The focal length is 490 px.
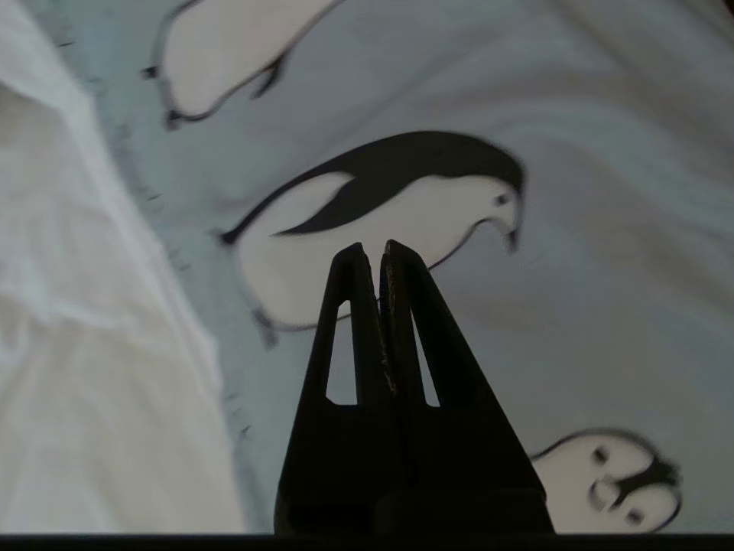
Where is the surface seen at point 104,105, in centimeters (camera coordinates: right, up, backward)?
(-17.3, 11.2, -31.7)

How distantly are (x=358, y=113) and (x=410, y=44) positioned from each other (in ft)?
0.115

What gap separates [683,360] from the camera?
177 mm

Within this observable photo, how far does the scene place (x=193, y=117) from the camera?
0.246 metres

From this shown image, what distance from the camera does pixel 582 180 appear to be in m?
0.181

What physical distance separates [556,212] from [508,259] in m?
0.024

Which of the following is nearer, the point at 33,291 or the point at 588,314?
the point at 588,314

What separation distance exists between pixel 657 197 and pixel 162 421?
1.265ft

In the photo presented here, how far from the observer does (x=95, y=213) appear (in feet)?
1.527

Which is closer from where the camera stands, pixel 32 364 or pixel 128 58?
pixel 128 58

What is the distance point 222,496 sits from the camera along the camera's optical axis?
1.269 feet

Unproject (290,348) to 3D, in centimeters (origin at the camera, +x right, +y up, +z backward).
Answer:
(-3.4, -3.1, -21.3)

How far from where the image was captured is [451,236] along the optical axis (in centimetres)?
18.9

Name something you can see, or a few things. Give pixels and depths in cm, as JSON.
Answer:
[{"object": "penguin pillow", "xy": [602, 291], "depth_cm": 17.8}]

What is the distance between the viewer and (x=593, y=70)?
19.0 cm

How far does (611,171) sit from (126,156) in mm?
270

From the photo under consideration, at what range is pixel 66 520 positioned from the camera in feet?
1.257

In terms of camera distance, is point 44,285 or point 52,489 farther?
point 44,285
